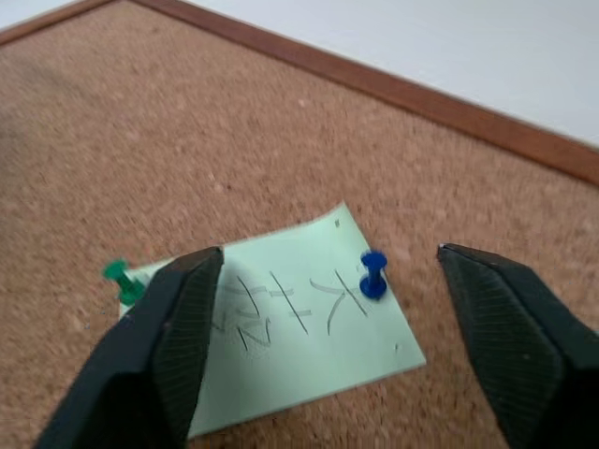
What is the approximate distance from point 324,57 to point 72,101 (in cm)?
12.4

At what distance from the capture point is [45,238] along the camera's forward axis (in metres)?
0.124

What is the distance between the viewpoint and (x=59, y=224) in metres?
0.127

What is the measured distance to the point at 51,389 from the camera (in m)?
0.093

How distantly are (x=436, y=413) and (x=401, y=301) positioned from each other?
0.029 m

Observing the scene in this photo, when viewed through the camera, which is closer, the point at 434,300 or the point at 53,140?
the point at 434,300

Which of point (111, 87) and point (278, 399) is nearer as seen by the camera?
point (278, 399)

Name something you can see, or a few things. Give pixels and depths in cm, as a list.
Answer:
- green note (291, 347): 9.5 cm

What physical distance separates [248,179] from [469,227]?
7.6 centimetres

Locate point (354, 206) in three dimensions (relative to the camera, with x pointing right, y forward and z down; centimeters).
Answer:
(2.0, 12.4, -0.6)

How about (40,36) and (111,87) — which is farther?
(40,36)

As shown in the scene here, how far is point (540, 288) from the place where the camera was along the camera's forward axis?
73mm

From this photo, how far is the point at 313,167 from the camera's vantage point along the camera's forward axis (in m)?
0.136

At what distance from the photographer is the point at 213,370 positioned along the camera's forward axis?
9.3 cm

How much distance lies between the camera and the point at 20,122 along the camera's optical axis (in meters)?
0.168

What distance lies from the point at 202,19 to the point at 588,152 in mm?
208

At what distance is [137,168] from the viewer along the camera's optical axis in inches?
5.59

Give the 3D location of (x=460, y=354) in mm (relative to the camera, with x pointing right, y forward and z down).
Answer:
(41, 91, 33)
